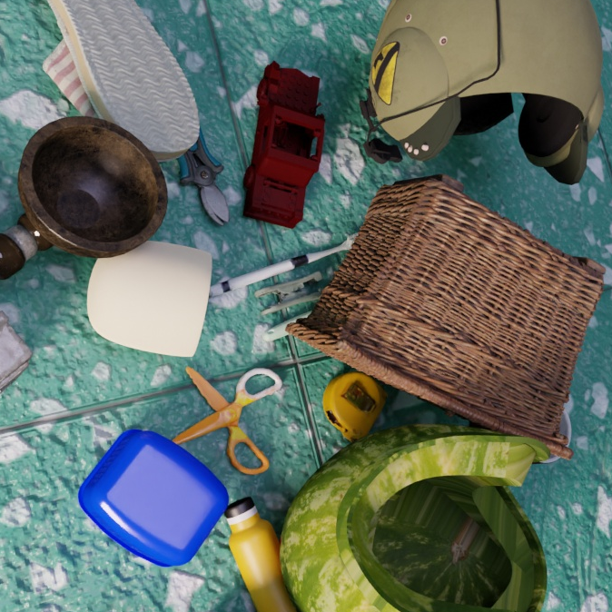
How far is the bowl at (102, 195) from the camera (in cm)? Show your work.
Edge pixels: (17, 187), (166, 187)
True size ~ 12.5 cm
Apparent size = 166 - 17 = 149 px
Focal length ~ 830 px
Distance = focal length * true size / apparent size = 830 * 12.5 / 149 = 69.6 cm
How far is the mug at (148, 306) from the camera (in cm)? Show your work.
Edge pixels: (86, 299), (209, 299)
True size ~ 11.0 cm
Apparent size = 209 - 86 = 123 px
Distance = focal length * true size / apparent size = 830 * 11.0 / 123 = 74.2 cm
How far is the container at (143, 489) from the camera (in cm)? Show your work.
Edge pixels: (100, 458), (206, 537)
True size ~ 11.6 cm
Apparent size = sqrt((206 - 100)**2 + (537 - 458)**2) = 132 px
Distance = focal length * true size / apparent size = 830 * 11.6 / 132 = 72.9 cm
